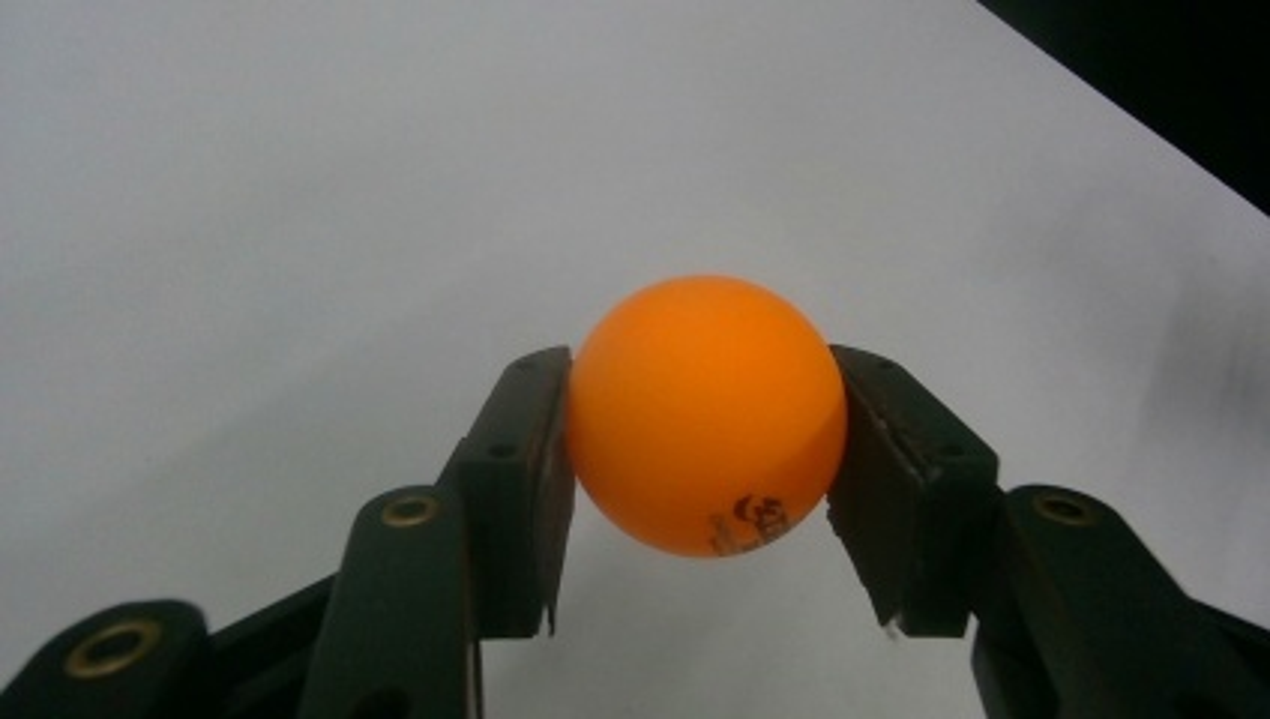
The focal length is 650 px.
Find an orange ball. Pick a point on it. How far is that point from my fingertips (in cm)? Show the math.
Where the fingertips would meet: at (690, 402), depth: about 11.4 cm
Orange ball: at (708, 396), depth: about 6.8 cm
Ahead = object depth - fingertip depth = 6.8 - 11.4 = -4.6 cm
Right of the fingertips: about -0.2 cm
Down from the fingertips: about -0.4 cm
Straight-line distance = sqrt(ahead^2 + right^2 + down^2) = sqrt((-4.6)^2 + (-0.2)^2 + (-0.4)^2) = 4.6 cm
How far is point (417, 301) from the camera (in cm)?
18.2
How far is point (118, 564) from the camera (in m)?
0.131
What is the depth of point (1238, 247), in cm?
34.2
